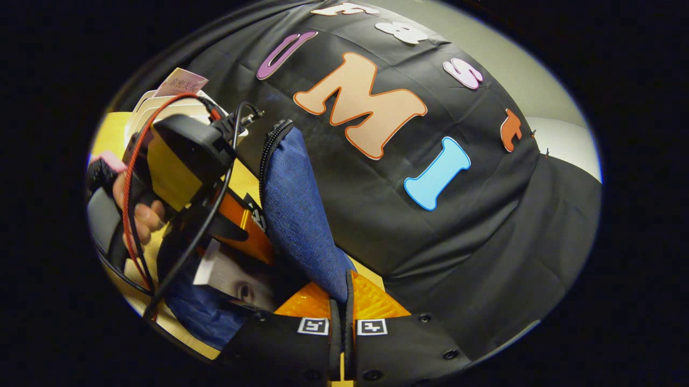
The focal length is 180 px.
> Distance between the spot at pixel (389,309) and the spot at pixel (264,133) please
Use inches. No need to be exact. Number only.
26
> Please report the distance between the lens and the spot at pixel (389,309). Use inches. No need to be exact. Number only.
3
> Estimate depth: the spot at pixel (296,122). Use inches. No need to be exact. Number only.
20
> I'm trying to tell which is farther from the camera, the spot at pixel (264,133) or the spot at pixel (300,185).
spot at pixel (264,133)
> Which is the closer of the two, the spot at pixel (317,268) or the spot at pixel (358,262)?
spot at pixel (317,268)
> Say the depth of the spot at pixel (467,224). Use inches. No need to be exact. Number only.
25
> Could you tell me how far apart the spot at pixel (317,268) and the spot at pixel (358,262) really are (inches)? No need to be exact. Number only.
25
